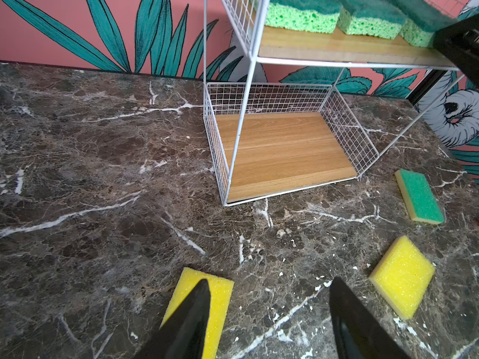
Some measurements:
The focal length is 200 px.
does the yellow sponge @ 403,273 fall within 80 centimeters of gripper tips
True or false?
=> True.
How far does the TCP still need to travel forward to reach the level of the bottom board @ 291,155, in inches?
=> 13.0 inches.
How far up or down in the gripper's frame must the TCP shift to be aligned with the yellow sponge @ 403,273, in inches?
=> Down by 8.0 inches.
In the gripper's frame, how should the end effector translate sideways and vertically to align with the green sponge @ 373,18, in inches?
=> Right by 4.1 inches; up by 5.0 inches.
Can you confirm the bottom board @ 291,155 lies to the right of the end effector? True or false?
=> True.
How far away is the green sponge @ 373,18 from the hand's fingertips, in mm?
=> 241 millimeters.
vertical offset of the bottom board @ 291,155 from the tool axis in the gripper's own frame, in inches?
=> Down by 2.7 inches.
